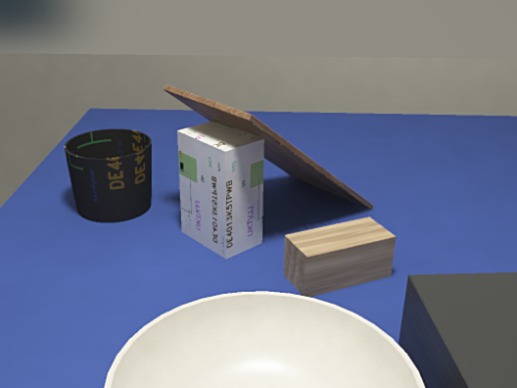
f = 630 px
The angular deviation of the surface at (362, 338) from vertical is 25°.
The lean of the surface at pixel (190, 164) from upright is 0°.
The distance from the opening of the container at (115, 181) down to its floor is 5.9 centimeters.
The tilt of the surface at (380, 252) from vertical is 0°.
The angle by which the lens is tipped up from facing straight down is 65°.
